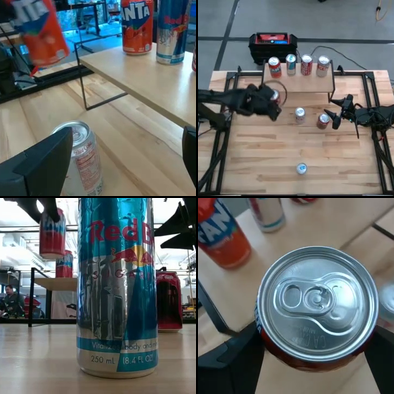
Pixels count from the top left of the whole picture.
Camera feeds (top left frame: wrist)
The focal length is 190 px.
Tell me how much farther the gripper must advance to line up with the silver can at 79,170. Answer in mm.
That'd be 107 millimeters.
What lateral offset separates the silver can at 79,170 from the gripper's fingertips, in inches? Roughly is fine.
Maybe 2 inches to the left.
